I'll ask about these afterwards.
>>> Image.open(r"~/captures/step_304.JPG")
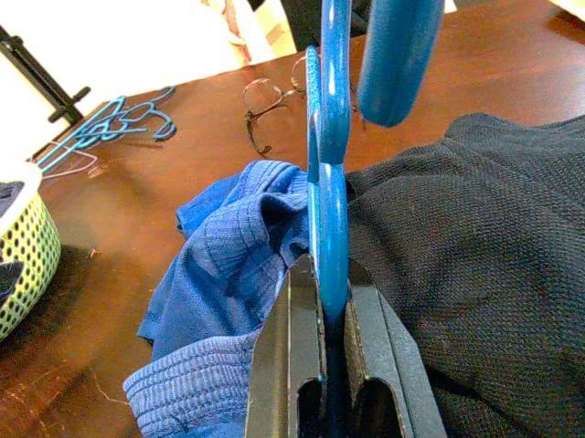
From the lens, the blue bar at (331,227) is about 81 millimeters away.
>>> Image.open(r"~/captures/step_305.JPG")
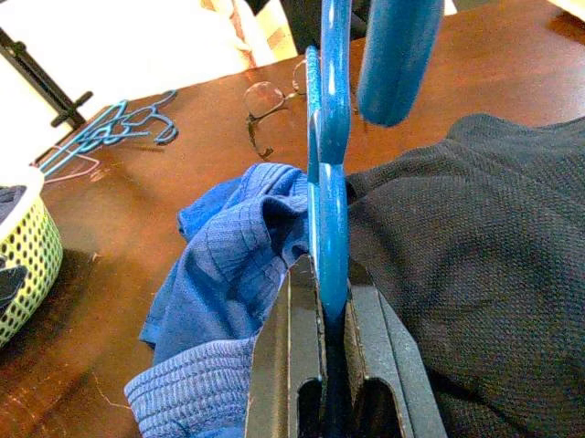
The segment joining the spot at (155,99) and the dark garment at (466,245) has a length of 805 millimeters.
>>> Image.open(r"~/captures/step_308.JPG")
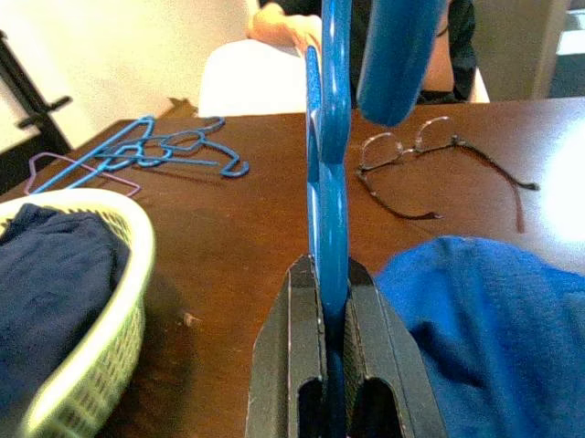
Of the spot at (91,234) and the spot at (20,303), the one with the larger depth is the spot at (91,234).
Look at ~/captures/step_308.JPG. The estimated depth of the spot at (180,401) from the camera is 273 millimeters.
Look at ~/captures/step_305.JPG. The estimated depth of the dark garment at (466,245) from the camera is 103 millimeters.
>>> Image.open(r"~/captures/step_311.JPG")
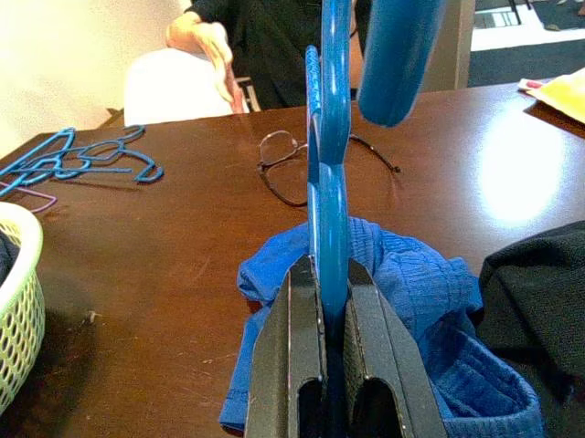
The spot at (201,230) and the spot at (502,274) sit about 316 millimeters from each other.
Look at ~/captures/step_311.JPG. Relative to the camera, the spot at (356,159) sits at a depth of 464 millimeters.
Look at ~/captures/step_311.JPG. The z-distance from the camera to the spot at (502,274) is 181 millimeters.
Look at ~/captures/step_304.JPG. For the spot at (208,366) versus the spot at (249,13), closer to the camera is the spot at (208,366).
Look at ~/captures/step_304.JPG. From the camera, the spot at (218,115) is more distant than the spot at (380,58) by 505 millimeters.
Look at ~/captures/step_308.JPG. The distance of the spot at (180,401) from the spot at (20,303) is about 129 millimeters.
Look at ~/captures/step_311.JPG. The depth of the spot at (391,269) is 199 millimeters.
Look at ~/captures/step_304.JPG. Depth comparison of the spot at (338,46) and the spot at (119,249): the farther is the spot at (119,249).
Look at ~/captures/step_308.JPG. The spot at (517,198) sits 363 millimeters from the camera.
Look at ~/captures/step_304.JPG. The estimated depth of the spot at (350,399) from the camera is 74 millimeters.
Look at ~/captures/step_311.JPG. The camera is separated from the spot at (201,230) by 423 millimeters.
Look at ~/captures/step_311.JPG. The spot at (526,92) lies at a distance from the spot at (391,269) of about 410 millimeters.
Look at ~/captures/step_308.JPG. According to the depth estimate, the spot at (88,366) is 195 millimeters from the camera.
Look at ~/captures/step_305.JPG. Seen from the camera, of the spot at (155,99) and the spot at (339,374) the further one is the spot at (155,99).
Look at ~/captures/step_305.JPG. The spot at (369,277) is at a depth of 89 millimeters.
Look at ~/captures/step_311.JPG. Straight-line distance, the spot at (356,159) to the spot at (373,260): 243 millimeters.
